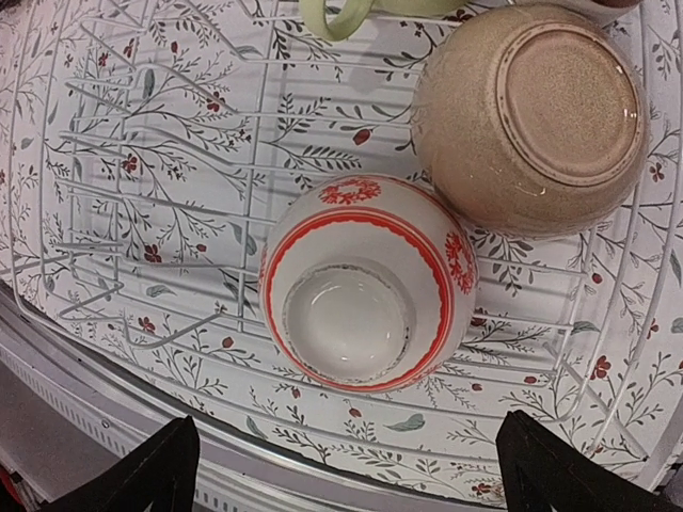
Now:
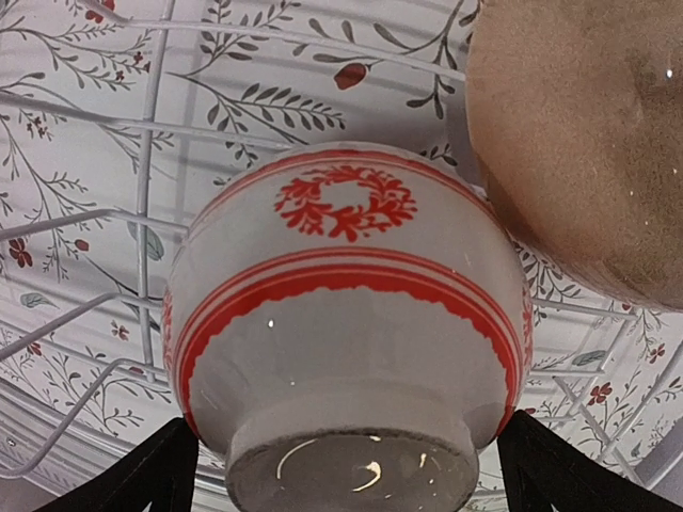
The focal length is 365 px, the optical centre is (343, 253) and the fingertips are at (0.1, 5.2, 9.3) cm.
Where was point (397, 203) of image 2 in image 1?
[371, 190]
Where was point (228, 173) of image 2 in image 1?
[296, 197]
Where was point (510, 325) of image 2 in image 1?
[432, 245]
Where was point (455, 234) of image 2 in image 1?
[396, 199]
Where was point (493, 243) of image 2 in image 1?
[423, 205]
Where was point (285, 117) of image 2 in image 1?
[327, 164]
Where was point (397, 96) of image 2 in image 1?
[389, 145]
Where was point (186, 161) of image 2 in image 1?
[272, 191]
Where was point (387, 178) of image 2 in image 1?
[370, 182]
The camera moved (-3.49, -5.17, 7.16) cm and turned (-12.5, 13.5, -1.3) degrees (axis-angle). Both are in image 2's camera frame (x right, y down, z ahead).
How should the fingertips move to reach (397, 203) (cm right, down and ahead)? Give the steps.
In image 1: (371, 190)
Lens distortion: small
Corrected for the turn = (371, 190) rotated by (12.5, -13.5, 1.3) degrees = (286, 102)
Parallax in x = 286 - 397 = -111 px
Pixels from centre = 286 - 343 = -57 px
Depth = (focal length * move right - pixels from centre * move ahead) / parallax = (365 * (-3.49) - (-57) * 7.16) / (-111) = (-1273.85 - (-408.12)) / (-111) = -865.73 / (-111) = 7.8 cm
Right of the camera = (x - centre x) * depth / focal length = (397 - 343) * 7.8 / 365 = 1.2 cm
Down from the camera = (y - centre y) * depth / focal length = (203 - 253) * 7.8 / 365 = -1.1 cm
From the fingertips = (right, down, depth) - fingertips = (1.2, -1.1, 7.8) - (0.1, 5.2, 9.3) = (1.1, -6.3, -1.5) cm
Between the fingers? no
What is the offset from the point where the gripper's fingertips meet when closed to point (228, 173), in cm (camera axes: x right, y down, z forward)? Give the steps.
In image 1: (296, 197)
Lens distortion: small
Corrected for the turn = (296, 197) rotated by (12.5, -13.5, 1.3) degrees = (200, 102)
Parallax in y = 102 - 173 = -71 px
Pixels from centre = 102 - 253 = -151 px
Depth = (focal length * move down - pixels from centre * move ahead) / parallax = (365 * (-5.17) - (-151) * 7.16) / (-71) = (-1887.05 - (-1081.16)) / (-71) = -805.89 / (-71) = 11.4 cm
Right of the camera ~ -3.8 cm
Down from the camera ~ -2.6 cm
From the fingertips = (right, down, depth) - fingertips = (-3.8, -2.6, 11.4) - (0.1, 5.2, 9.3) = (-3.9, -7.8, 2.1) cm
Between the fingers? no
